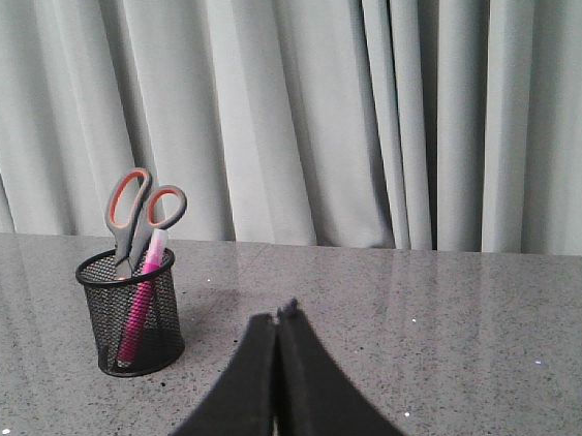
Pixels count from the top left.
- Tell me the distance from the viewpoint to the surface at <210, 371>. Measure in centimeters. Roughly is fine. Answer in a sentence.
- The camera sees the surface at <210, 371> at a depth of 46 centimeters.
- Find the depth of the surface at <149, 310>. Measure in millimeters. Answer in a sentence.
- The surface at <149, 310> has a depth from the camera of 462 millimeters.
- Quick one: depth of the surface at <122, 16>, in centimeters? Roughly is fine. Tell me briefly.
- The depth of the surface at <122, 16> is 73 centimeters.
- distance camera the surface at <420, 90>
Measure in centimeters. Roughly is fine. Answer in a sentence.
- In camera coordinates, the surface at <420, 90> has a depth of 67 centimeters.
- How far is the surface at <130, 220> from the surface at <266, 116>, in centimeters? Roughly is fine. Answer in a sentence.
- Going straight from the surface at <130, 220> to the surface at <266, 116> covers 28 centimeters.
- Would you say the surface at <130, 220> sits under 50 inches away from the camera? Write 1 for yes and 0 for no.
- 1
